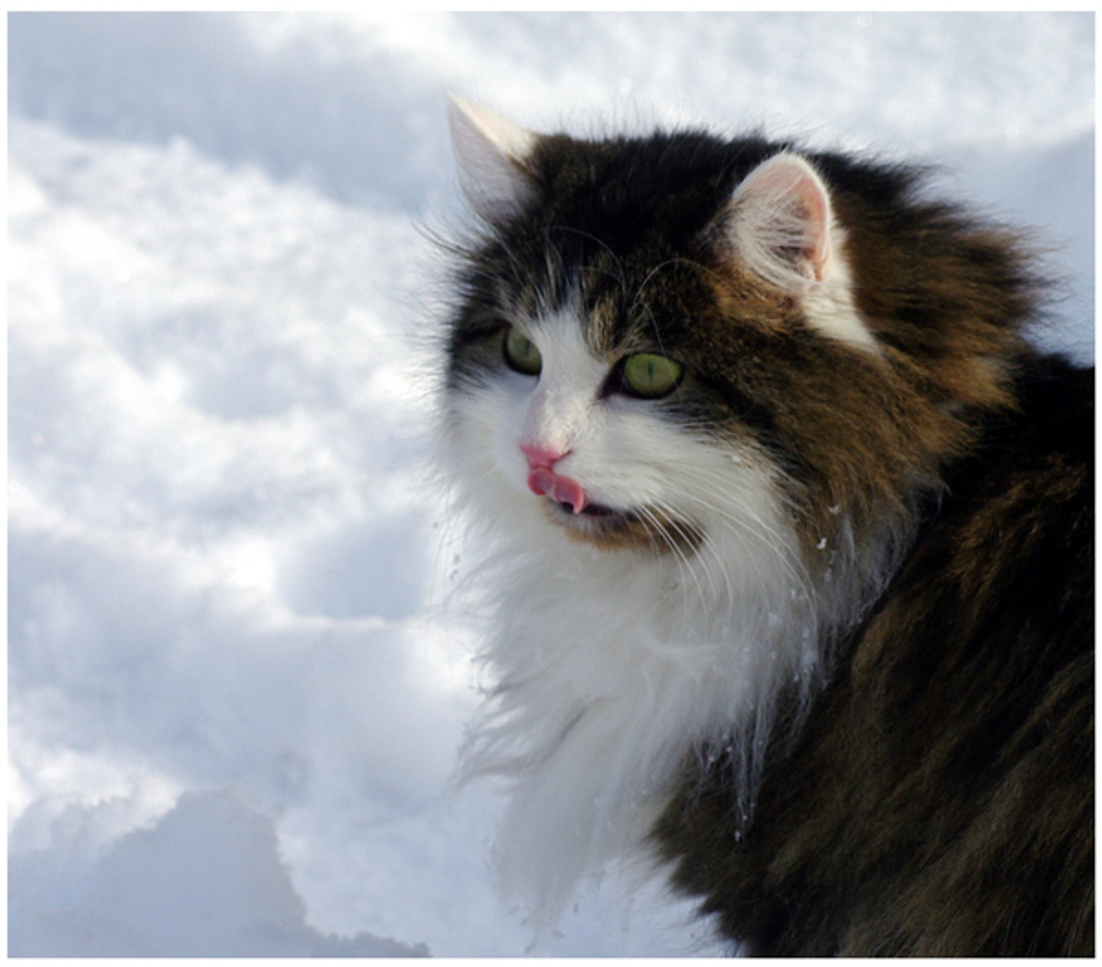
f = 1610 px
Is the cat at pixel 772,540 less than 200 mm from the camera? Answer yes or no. No.
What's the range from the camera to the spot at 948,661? 469 mm.
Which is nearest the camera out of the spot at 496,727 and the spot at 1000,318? The spot at 1000,318.
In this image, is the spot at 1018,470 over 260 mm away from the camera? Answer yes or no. Yes.
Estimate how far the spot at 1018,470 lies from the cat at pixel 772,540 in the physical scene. 75 mm.
